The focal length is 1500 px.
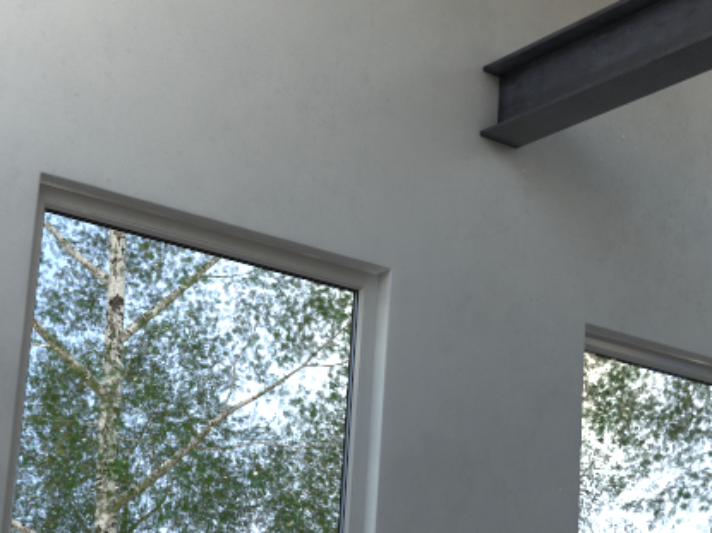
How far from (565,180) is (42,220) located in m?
1.62

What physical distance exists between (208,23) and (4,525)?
4.42 ft

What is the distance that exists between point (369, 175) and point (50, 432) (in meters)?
1.12

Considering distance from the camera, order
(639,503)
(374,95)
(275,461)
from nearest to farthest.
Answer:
(275,461) → (374,95) → (639,503)

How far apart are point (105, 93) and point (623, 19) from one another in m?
1.34

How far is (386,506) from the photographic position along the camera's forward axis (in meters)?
3.80

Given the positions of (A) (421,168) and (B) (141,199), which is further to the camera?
(A) (421,168)

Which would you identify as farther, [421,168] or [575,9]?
[575,9]

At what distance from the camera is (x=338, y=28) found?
13.2 ft

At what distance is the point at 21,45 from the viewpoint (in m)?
3.49

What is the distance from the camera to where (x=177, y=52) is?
373cm

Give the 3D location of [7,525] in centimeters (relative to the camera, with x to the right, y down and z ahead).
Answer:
(-78, 57, 328)

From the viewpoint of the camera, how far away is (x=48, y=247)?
3522 mm

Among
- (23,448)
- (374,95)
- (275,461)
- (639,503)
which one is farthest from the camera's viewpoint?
(639,503)

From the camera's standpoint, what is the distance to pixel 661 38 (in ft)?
12.5

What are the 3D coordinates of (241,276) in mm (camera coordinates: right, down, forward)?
(-291, 29, 3807)

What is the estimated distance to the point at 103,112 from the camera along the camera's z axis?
3.58 m

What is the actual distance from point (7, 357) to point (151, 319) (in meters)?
0.43

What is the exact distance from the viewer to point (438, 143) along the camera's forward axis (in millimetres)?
4152

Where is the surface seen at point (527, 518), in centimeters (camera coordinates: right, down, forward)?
(46, 69, 406)

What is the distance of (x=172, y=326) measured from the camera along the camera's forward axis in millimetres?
3663

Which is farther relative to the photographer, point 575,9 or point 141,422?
point 575,9

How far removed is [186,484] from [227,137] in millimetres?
862
